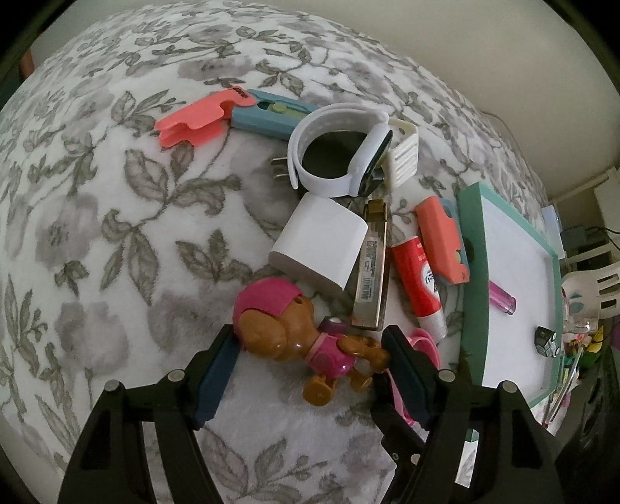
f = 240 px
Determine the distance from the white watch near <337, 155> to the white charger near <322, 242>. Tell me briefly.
About 5.9cm.
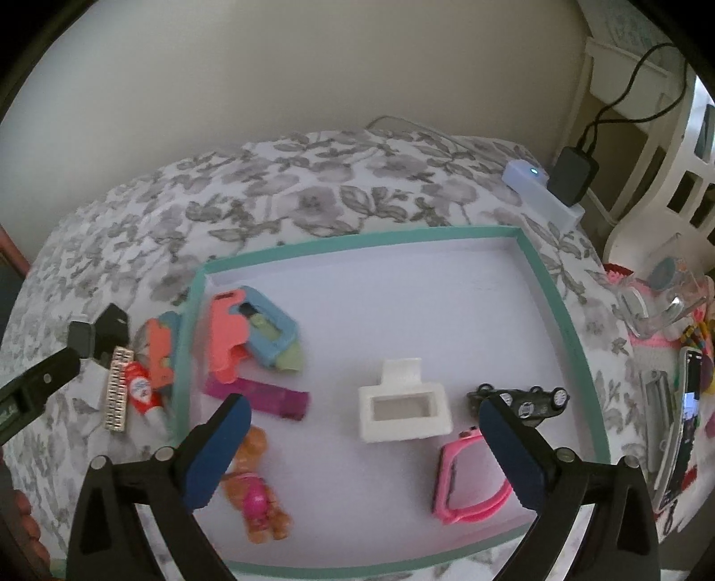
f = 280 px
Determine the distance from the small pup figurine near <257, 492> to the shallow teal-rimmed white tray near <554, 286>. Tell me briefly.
About 25.6cm.
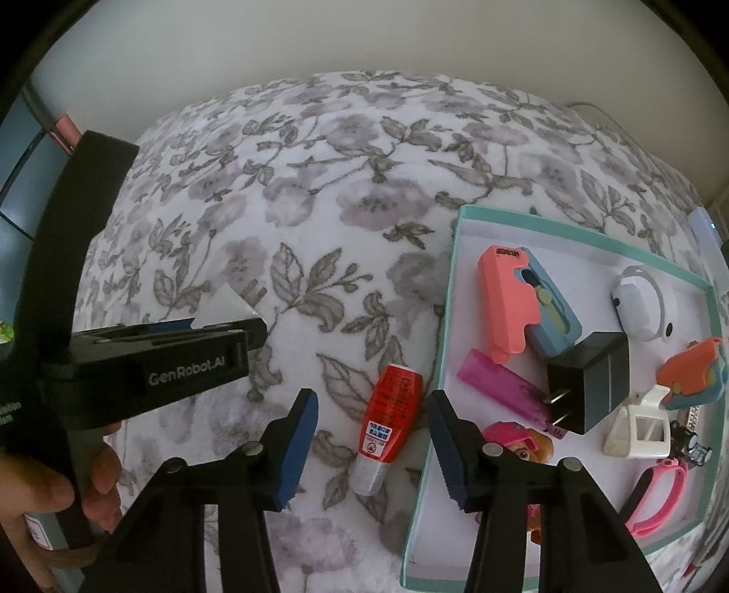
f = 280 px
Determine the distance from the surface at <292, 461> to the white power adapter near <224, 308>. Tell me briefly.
About 13.0cm.
